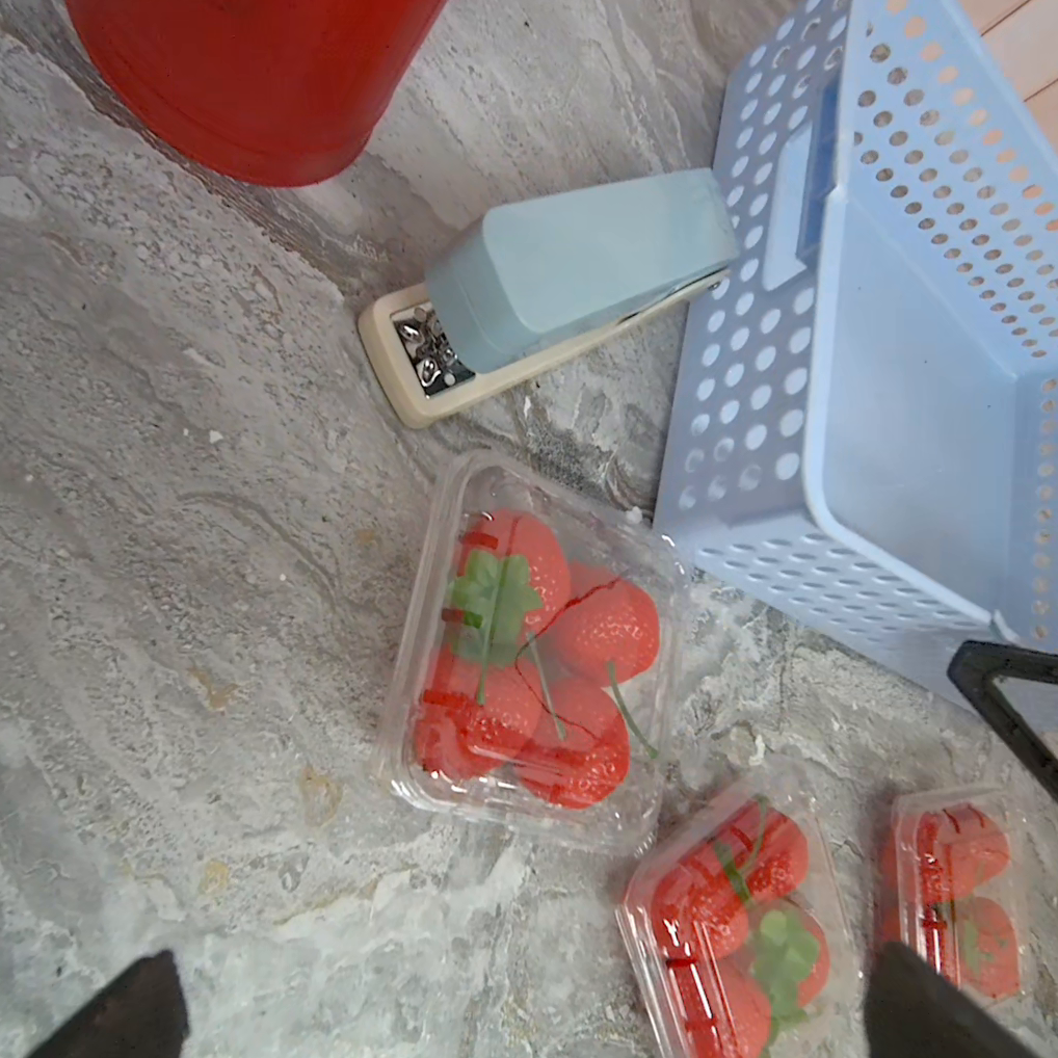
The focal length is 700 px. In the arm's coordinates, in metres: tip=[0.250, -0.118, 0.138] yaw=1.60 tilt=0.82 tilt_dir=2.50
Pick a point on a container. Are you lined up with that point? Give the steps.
Container: pixel (534, 668)
Spot straight below the gripper: (273, 827)
Error right in the picture ≈ 0.064 m
Error up in the picture ≈ 0.042 m
Picture right, in the arm's axes = (cos(yaw), sin(yaw)) = (cos(1.60), sin(1.60)) = (-0.029, 1.000)
Picture up, in the arm's axes = (-sin(yaw), cos(yaw)) = (-1.000, -0.029)
Move = error right · picture right + error up · picture up = 0.064 · (-0.029, 1.000) + 0.042 · (-1.000, -0.029) = (-0.044, 0.063) m
Goal = tip + move = (0.250, -0.118) + (-0.044, 0.063) = (0.206, -0.055) m
Length of the move = √((-0.044)² + 0.063²) = 0.077 m
Lined up (within 0.02 m)? 0.077 ≥ 0.02, so no
